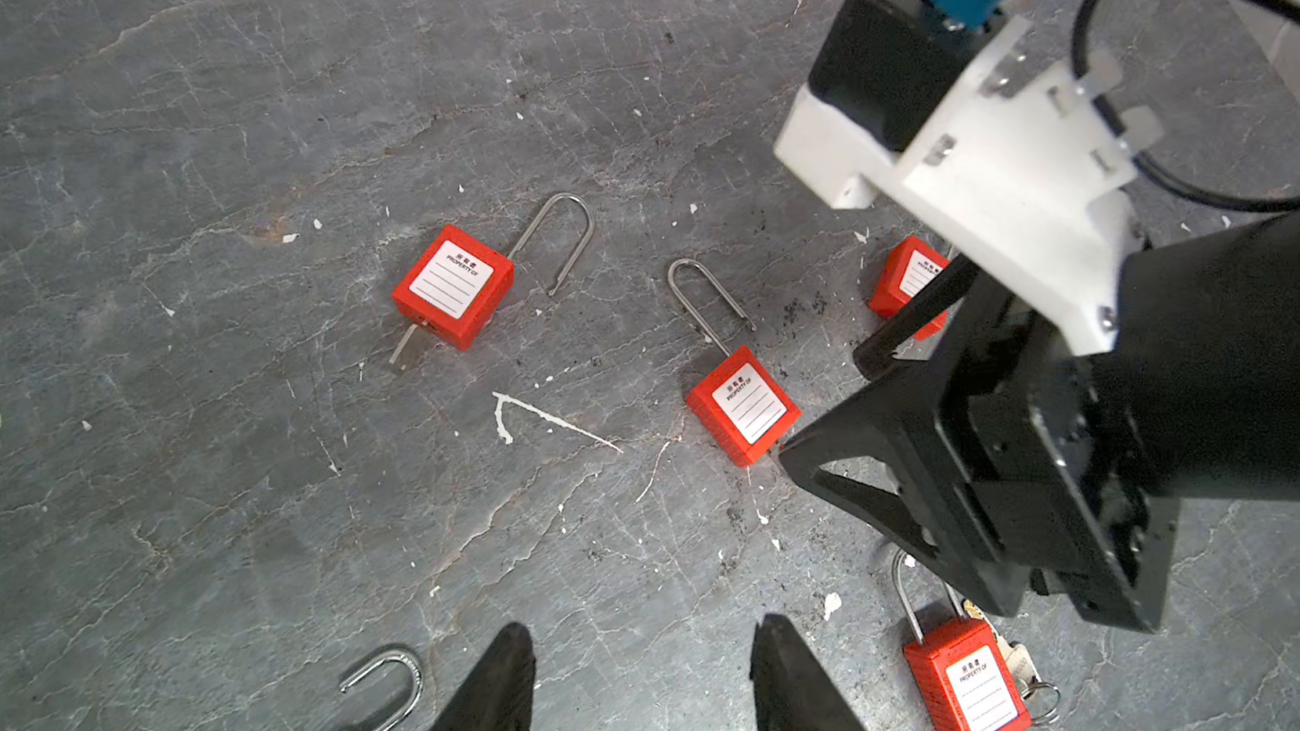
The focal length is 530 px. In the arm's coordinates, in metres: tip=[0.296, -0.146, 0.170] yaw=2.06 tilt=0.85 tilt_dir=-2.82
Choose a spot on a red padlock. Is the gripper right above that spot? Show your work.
Red padlock: pixel (915, 261)
Where the gripper would land: (573, 607)
Gap right in the picture ≈ 0.193 m
Gap up in the picture ≈ 0.176 m
Picture right, in the arm's axes = (cos(yaw), sin(yaw)) = (cos(2.06), sin(2.06)) = (-0.470, 0.883)
Picture up, in the arm's axes = (-sin(yaw), cos(yaw)) = (-0.883, -0.470)
Move = gap right × picture right + gap up × picture up = 0.193 × (-0.470, 0.883) + 0.176 × (-0.883, -0.470) = (-0.246, 0.088) m
New position = tip + move = (0.296, -0.146) + (-0.246, 0.088) = (0.050, -0.058) m
Length of the move = √((-0.246)² + 0.088²) = 0.261 m
Lined up (within 0.02 m)? 0.261 ≥ 0.02, so no
